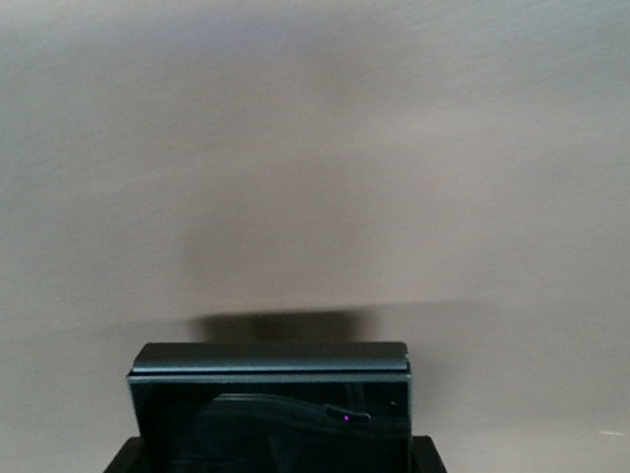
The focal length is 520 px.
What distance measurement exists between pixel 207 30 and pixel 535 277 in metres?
0.110

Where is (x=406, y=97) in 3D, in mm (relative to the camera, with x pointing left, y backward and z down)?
(-23, -131, -34)

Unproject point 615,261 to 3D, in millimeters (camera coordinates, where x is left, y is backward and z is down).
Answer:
(-86, -147, 7)

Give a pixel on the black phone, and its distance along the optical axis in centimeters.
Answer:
[273, 456], 13.4 centimeters

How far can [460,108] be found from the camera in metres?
0.132

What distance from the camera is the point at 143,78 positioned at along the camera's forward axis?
0.129 m

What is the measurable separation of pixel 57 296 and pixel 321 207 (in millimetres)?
82

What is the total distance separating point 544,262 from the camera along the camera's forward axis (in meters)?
0.148

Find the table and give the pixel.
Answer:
(312, 141)

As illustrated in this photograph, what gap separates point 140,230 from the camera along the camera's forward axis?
0.473 feet

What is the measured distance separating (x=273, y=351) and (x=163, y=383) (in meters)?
0.029

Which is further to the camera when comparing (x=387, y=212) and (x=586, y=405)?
(x=586, y=405)

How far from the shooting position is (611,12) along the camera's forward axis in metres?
0.124

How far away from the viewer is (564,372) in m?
0.162

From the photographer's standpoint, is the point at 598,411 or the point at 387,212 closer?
the point at 387,212

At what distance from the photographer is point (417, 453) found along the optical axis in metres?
0.136

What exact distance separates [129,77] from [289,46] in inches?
1.58

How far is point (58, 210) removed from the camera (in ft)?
0.466
